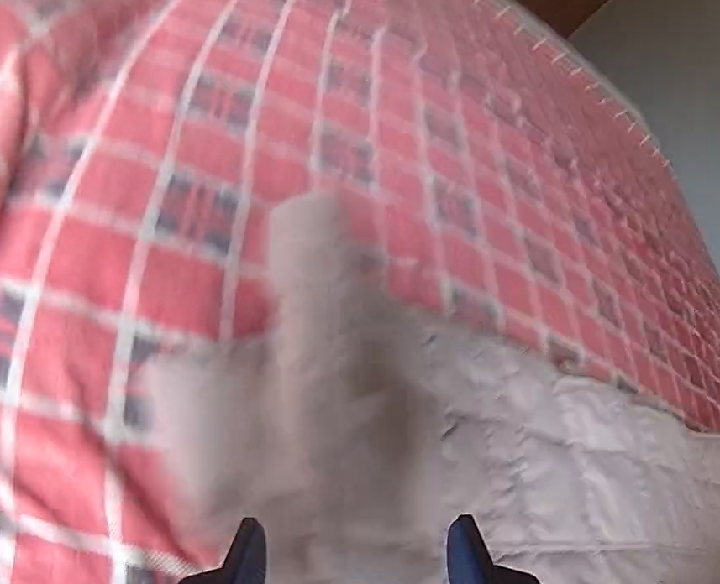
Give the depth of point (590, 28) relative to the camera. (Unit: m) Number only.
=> 2.28
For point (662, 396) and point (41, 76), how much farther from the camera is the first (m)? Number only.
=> 0.20
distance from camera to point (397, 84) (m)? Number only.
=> 0.47
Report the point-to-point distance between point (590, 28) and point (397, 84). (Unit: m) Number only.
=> 2.48
